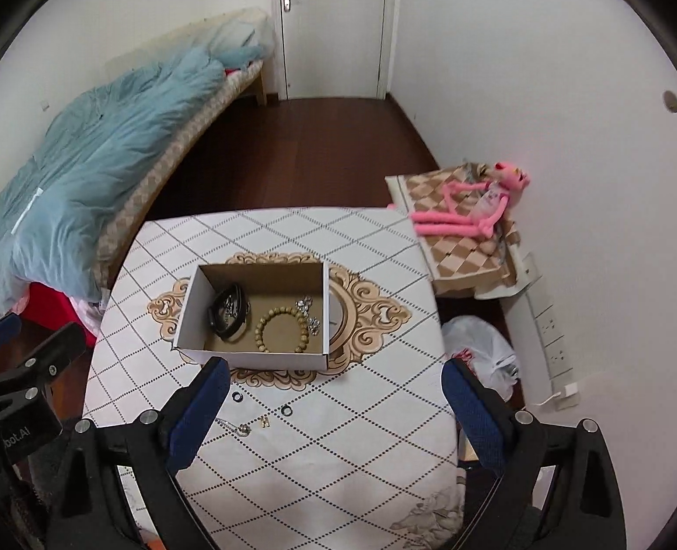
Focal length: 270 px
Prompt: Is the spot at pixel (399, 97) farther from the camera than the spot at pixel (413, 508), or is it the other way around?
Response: spot at pixel (399, 97)

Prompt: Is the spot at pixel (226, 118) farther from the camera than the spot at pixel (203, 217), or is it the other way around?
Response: spot at pixel (226, 118)

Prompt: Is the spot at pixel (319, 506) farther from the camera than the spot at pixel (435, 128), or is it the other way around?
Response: spot at pixel (435, 128)

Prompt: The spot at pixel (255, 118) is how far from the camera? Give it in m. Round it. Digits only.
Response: 1.8

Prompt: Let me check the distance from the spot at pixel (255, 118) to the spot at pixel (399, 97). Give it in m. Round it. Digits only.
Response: 1.1

